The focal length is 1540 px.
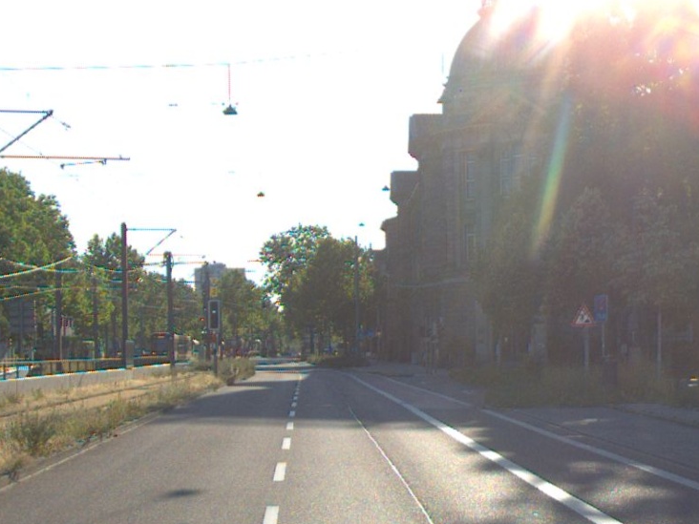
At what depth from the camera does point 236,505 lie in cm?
1513

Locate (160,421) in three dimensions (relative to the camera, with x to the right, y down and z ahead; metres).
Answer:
(-3.81, 3.10, 31.54)

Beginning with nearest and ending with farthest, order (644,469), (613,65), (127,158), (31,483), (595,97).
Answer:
(31,483), (644,469), (127,158), (613,65), (595,97)

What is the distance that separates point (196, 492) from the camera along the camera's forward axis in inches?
655

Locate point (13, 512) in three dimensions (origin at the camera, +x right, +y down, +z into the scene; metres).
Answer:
(-3.11, 2.22, 14.50)

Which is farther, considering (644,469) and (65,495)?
(644,469)

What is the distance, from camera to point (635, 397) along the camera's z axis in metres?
37.8

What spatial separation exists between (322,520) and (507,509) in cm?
199

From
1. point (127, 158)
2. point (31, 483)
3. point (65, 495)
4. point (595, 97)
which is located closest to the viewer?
point (65, 495)

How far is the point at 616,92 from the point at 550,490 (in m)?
51.1

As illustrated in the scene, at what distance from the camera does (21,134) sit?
37319 millimetres

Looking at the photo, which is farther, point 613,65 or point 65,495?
point 613,65

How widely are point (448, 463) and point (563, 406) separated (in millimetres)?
17784

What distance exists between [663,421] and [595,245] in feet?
74.7

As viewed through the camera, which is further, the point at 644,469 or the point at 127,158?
the point at 127,158

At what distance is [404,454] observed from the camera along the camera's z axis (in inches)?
873

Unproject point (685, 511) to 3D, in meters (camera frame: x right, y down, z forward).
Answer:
(3.23, 2.28, 14.58)

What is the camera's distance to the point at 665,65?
58.4m

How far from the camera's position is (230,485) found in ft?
56.9

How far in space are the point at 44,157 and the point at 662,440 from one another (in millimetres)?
18397

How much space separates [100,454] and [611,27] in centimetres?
5038

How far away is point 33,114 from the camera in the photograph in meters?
37.5

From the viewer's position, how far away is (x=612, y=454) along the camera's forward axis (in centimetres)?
2240
